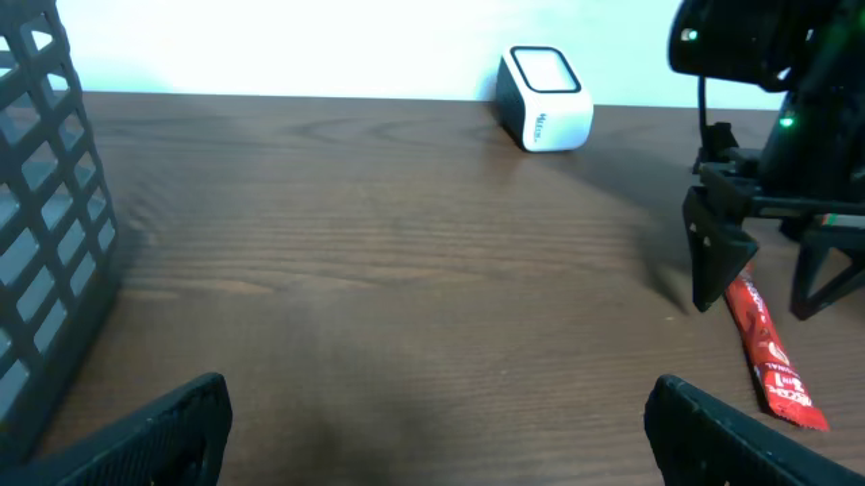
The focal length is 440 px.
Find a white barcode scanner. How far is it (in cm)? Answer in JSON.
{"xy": [542, 93], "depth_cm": 48.5}
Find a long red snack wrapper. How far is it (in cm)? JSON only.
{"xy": [788, 397], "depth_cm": 27.5}
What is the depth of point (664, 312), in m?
0.337
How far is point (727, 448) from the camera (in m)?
0.069
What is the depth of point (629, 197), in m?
0.460
